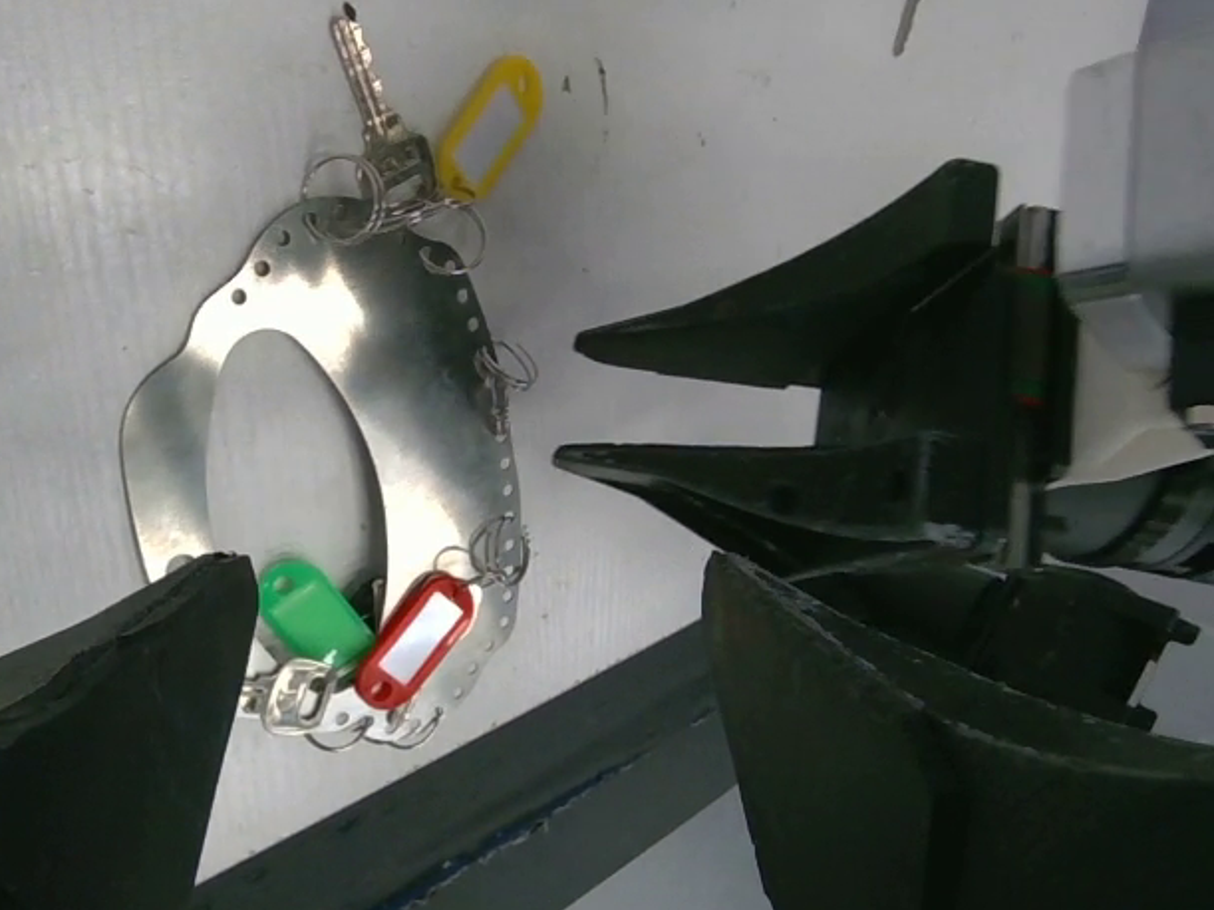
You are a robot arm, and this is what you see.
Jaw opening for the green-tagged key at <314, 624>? Probably around 21 mm.
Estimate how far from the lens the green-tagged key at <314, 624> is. Close to 260 mm.
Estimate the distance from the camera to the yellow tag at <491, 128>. 262 mm, roughly.
